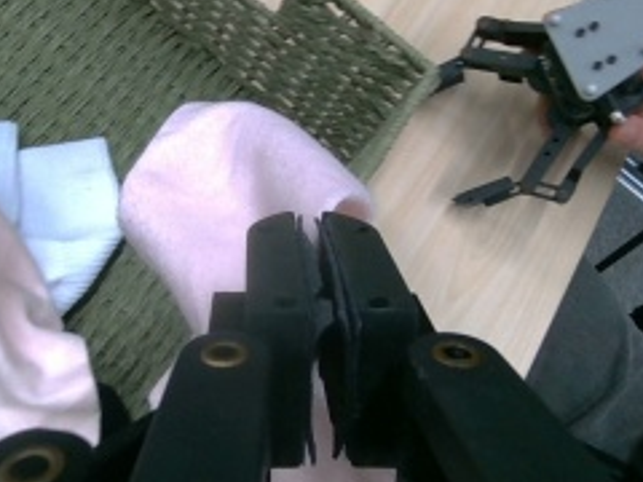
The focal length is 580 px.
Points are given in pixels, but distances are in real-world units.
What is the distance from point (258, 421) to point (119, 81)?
32.9cm

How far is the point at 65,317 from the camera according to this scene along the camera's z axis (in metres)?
0.297

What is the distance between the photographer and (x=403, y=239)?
39.8 cm

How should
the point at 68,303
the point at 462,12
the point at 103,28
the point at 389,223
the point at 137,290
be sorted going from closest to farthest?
the point at 68,303 < the point at 137,290 < the point at 103,28 < the point at 389,223 < the point at 462,12

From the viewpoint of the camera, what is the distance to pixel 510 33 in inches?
15.76

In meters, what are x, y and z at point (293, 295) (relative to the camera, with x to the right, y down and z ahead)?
(-0.004, 0.008, 0.084)

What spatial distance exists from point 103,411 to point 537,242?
319mm

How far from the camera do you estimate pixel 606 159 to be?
49.3 cm

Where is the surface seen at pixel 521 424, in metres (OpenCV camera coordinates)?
(0.020, 0.019, 0.063)

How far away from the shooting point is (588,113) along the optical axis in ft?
1.252

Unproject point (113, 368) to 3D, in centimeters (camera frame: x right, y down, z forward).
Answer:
(-11.0, 6.8, 29.9)

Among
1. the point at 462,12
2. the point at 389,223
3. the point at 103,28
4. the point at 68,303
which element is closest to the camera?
the point at 68,303

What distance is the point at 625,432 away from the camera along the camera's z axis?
19.73 inches

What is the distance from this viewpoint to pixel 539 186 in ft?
1.306

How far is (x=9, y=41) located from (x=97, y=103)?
6.3 centimetres

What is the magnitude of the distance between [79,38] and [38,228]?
129mm

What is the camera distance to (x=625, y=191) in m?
1.420

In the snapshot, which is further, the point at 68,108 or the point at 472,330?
the point at 472,330

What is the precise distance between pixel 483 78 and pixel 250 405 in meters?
0.451

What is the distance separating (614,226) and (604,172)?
0.986 metres

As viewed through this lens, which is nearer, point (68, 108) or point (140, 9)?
point (68, 108)

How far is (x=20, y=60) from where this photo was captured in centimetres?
32.3

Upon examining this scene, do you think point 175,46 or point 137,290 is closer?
point 137,290
